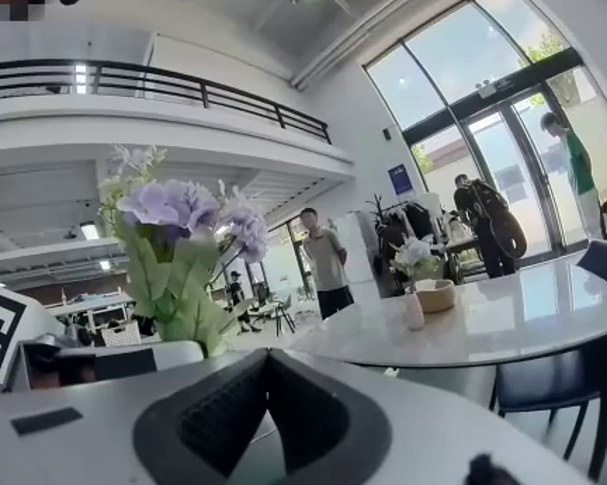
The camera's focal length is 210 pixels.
Identify whichever of the surface at (262, 138) and the surface at (301, 58) lies farther from the camera. -> surface at (301, 58)
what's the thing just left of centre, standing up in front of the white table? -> It's a bunch of purple flowers with green leaves.
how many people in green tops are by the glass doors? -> There is one person in a green top by the doors.
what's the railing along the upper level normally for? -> It keeps people from falling off the upper level.
Figure out whether the surface at (329, 139) or the surface at (83, 124) is nearer the camera. -> surface at (83, 124)
From this vantage point, how far off is the point located at (415, 307)? (Unit: feet) Leave out the unit. -> 2.3
Tell me how far into the scene the surface at (156, 194) sits, measured from the camera. (Unit: feet) Leave out the unit. -> 0.5
